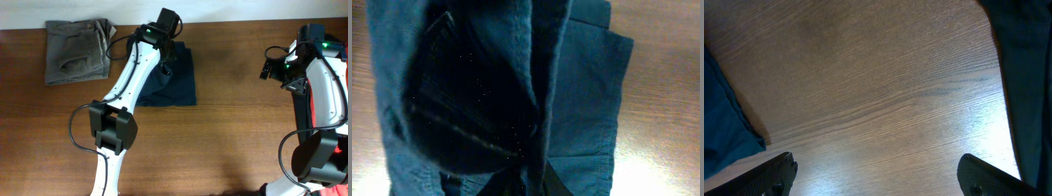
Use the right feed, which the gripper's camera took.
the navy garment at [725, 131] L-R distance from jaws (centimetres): left by 27.4
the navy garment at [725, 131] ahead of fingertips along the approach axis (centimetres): 18.9
